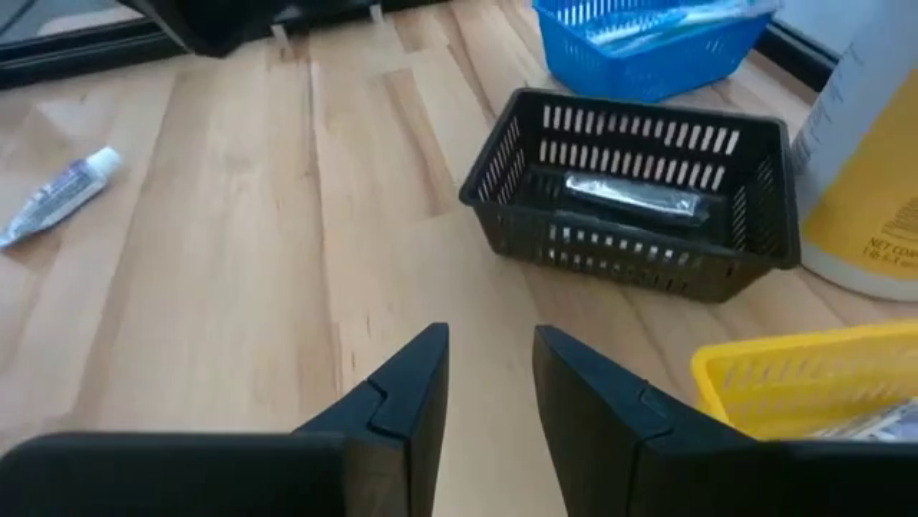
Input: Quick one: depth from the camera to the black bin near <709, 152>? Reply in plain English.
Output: The depth is 279 mm.
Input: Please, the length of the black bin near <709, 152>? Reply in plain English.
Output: Best guess, 156 mm.
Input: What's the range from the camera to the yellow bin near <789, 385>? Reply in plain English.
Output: Roughly 184 mm.
